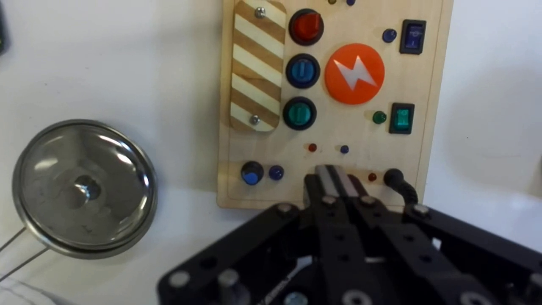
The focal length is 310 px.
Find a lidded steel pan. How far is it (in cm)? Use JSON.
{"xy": [84, 186], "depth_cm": 20.9}
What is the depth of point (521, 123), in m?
0.250
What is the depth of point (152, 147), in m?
0.239
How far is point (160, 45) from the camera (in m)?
0.228
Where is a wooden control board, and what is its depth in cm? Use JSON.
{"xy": [271, 148], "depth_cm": 21.5}
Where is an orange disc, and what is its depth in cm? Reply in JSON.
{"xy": [355, 95], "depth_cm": 20.8}
